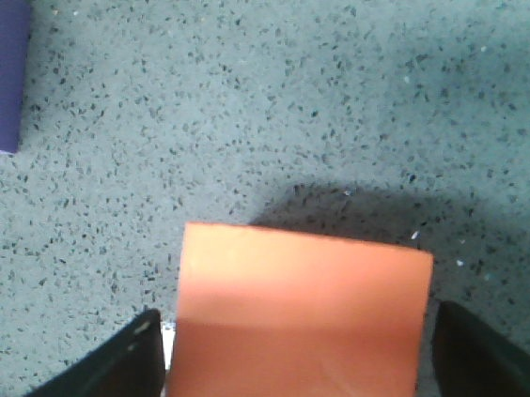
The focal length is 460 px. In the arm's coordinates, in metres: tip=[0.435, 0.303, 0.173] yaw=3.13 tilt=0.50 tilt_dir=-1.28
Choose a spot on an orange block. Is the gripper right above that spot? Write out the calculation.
Orange block: pixel (297, 346)
Going straight down, the gripper lands at: (309, 341)
Error right in the image ≈ -0.002 m
Error up in the image ≈ 0.000 m
Image right, in the arm's axes = (cos(yaw), sin(yaw)) = (cos(3.13), sin(3.13)) = (-1.000, 0.012)
Image up, in the arm's axes = (-sin(yaw), cos(yaw)) = (-0.012, -1.000)
Move = error right · image right + error up · image up = -0.002 · (-1.000, 0.012) + 0.000 · (-0.012, -1.000) = (0.002, 0.000) m
New position = tip + move = (0.435, 0.303) + (0.002, 0.000) = (0.437, 0.303) m
Length of the move = √(0.002² + 0.000²) = 0.002 m
Lined up (within 0.02 m)? 0.002 < 0.02, so yes
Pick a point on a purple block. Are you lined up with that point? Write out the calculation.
Purple block: pixel (17, 37)
Going straight down, the gripper lands at: (309, 341)
Error right in the image ≈ -0.116 m
Error up in the image ≈ 0.109 m
Image right, in the arm's axes = (cos(yaw), sin(yaw)) = (cos(3.13), sin(3.13)) = (-1.000, 0.012)
Image up, in the arm's axes = (-sin(yaw), cos(yaw)) = (-0.012, -1.000)
Move = error right · image right + error up · image up = -0.116 · (-1.000, 0.012) + 0.109 · (-0.012, -1.000) = (0.115, -0.110) m
New position = tip + move = (0.435, 0.303) + (0.115, -0.110) = (0.550, 0.193) m
Length of the move = √(0.115² + (-0.110)²) = 0.159 m
Lined up (within 0.02 m)? 0.159 ≥ 0.02, so no
